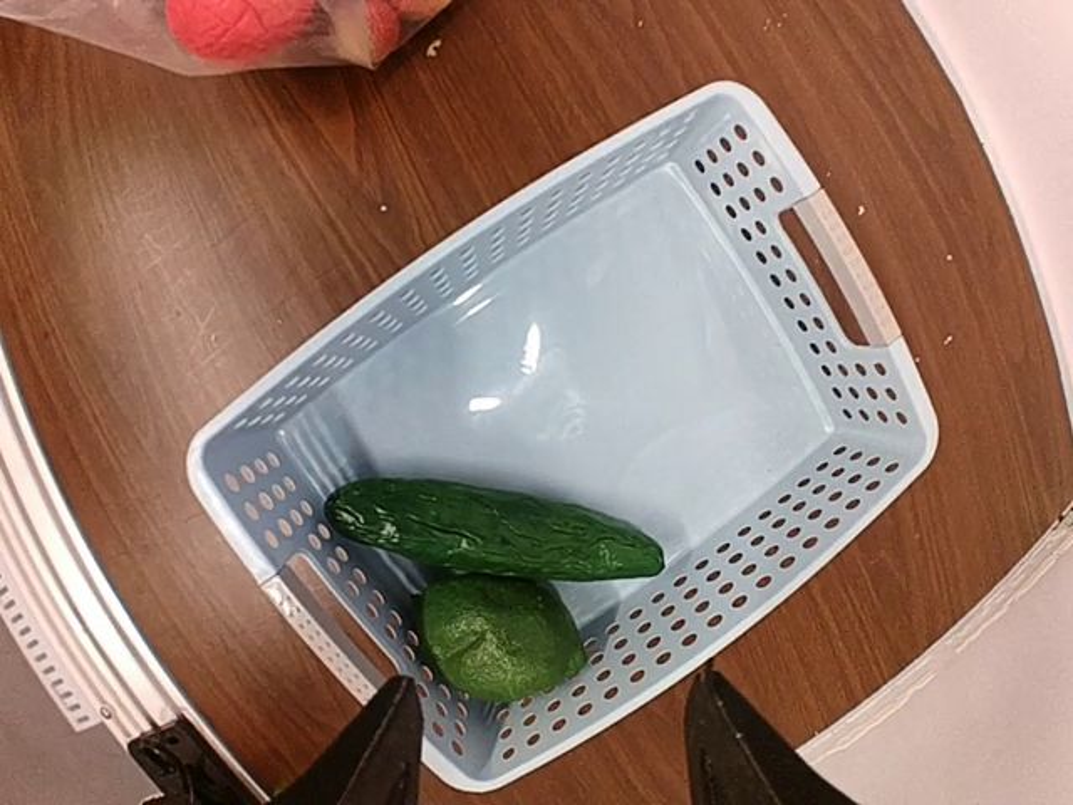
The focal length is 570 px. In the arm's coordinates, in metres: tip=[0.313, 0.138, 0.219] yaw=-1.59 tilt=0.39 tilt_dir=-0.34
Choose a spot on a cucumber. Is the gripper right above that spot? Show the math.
Cucumber: pixel (445, 524)
Going straight down, the gripper lands at: (502, 496)
Error right in the image ≈ -0.028 m
Error up in the image ≈ -0.010 m
Image right, in the arm's axes = (cos(yaw), sin(yaw)) = (cos(-1.59), sin(-1.59)) = (-0.019, -1.000)
Image up, in the arm's axes = (-sin(yaw), cos(yaw)) = (1.000, -0.019)
Move = error right × image right + error up × image up = -0.028 × (-0.019, -1.000) + (-0.010) × (1.000, -0.019) = (-0.009, 0.028) m
New position = tip + move = (0.313, 0.138) + (-0.009, 0.028) = (0.304, 0.166) m
Length of the move = √((-0.009)² + 0.028²) = 0.029 m
Lined up (within 0.02 m)? 0.029 ≥ 0.02, so no
